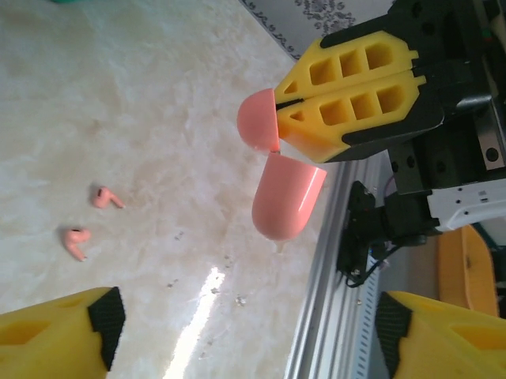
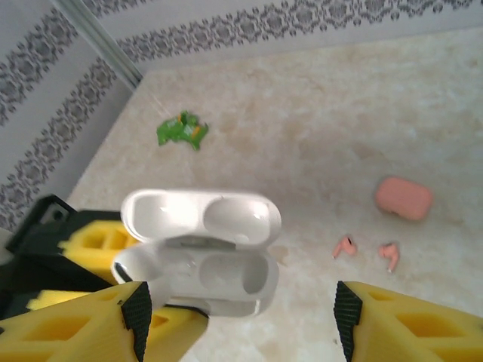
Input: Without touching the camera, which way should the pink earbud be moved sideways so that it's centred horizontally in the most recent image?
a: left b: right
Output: a
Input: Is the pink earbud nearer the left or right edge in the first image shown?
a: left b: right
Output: a
